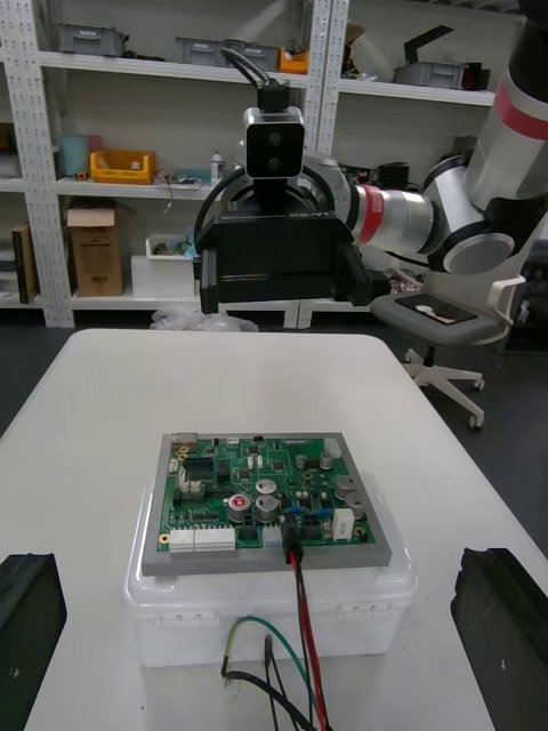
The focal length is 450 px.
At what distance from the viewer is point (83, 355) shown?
37.16 inches

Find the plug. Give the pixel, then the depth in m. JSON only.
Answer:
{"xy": [291, 537], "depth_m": 0.362}

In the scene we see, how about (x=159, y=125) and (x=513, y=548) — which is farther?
(x=159, y=125)

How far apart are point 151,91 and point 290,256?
2542 millimetres

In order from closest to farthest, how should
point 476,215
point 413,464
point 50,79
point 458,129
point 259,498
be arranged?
point 259,498 < point 476,215 < point 413,464 < point 50,79 < point 458,129

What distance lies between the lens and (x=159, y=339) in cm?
104.5

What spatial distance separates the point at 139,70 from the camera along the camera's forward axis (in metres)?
2.052

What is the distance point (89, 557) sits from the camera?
506 millimetres

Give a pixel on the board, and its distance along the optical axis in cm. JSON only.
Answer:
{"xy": [267, 496], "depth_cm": 38.9}

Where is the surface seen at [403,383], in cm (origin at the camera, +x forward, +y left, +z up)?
(93.9, -27.9, -4.1)

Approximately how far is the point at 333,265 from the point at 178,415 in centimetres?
50.2

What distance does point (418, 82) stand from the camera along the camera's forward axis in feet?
7.685

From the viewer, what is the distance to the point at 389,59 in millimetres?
2442

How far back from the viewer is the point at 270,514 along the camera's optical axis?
0.374 m

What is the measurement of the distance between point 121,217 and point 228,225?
248.8 cm

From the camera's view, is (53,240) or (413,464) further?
(53,240)

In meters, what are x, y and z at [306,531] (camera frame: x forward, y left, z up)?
(0.368, -0.030, -0.138)

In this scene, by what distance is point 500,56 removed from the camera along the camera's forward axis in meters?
2.515

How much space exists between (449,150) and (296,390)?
100.77 inches
